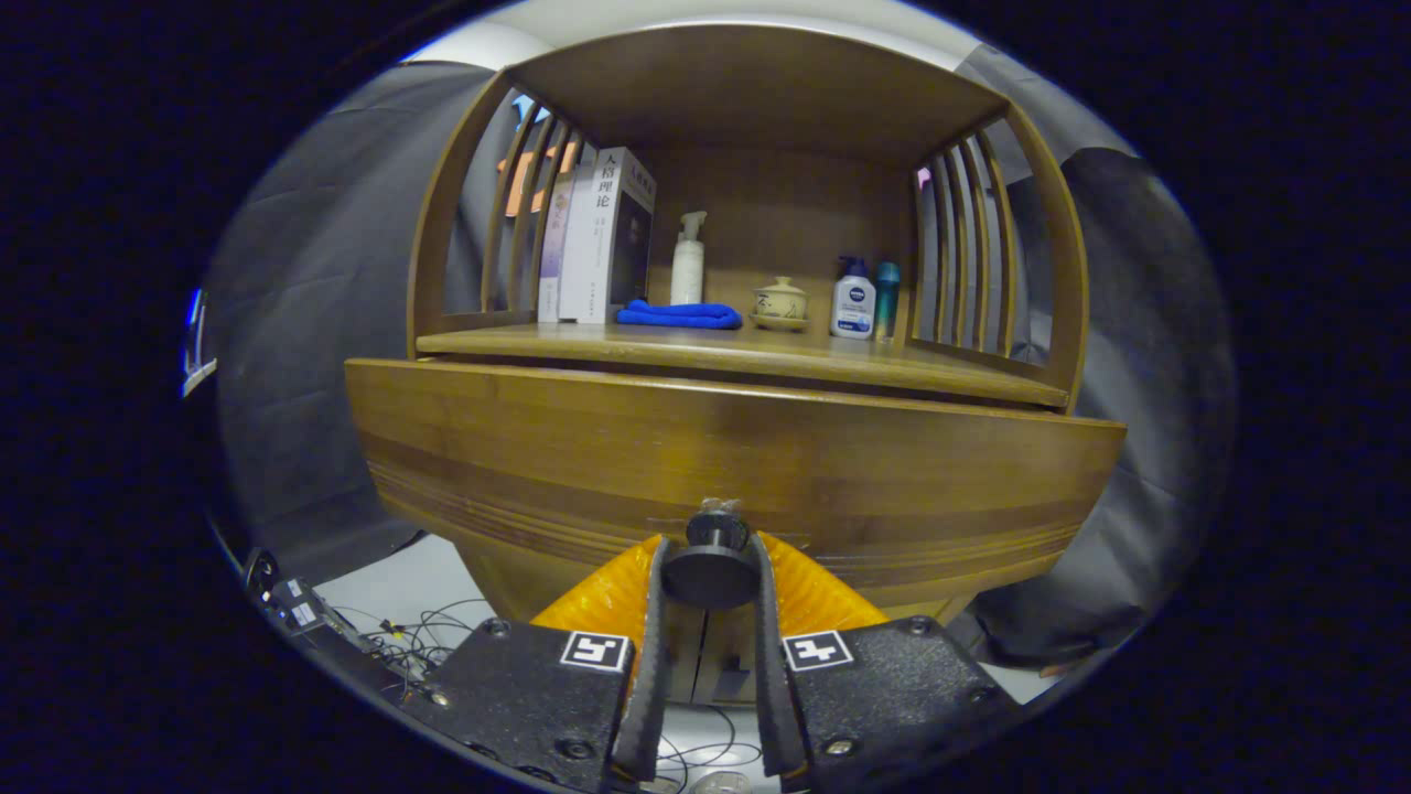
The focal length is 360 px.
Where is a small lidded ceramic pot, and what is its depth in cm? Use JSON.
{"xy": [781, 301], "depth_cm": 43.8}
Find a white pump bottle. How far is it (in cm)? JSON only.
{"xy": [688, 261], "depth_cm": 46.0}
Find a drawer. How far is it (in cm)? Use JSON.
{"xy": [728, 463], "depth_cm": 13.9}
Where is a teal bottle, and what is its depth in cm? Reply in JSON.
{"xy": [887, 298], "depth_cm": 47.2}
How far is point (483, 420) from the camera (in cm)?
14.6
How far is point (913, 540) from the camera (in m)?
0.142
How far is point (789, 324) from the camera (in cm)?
45.0
